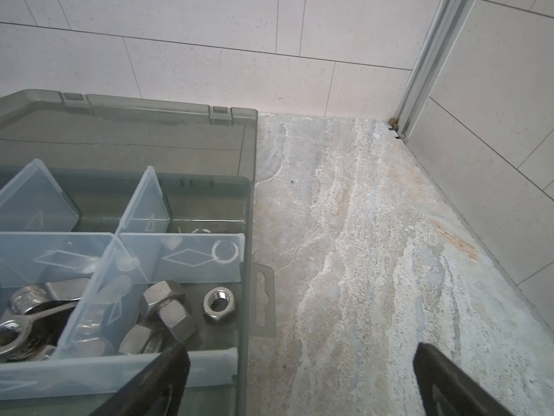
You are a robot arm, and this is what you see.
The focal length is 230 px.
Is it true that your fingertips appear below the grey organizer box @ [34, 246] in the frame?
Yes.
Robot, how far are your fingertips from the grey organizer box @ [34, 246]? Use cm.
15.7 cm away.
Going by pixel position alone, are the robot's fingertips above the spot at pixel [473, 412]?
Yes.
